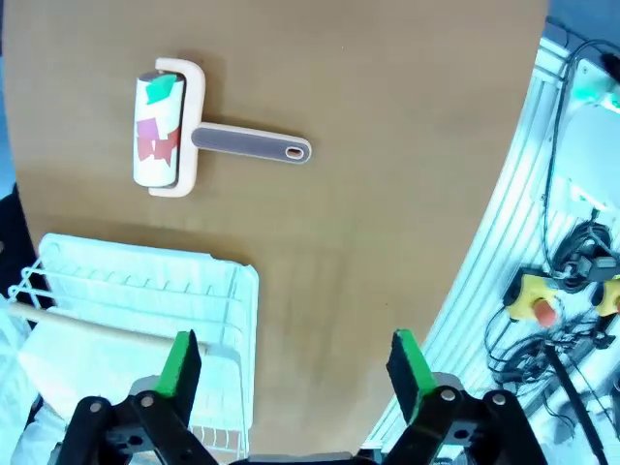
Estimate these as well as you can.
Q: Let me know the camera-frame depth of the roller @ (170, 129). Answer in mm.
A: ~291 millimetres
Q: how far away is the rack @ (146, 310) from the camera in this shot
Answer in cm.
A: ~46.0 centimetres
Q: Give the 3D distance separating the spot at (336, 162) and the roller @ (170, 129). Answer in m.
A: ~0.169 metres
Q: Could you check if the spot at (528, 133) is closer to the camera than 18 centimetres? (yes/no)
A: no
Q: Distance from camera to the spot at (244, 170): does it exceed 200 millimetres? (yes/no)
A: yes
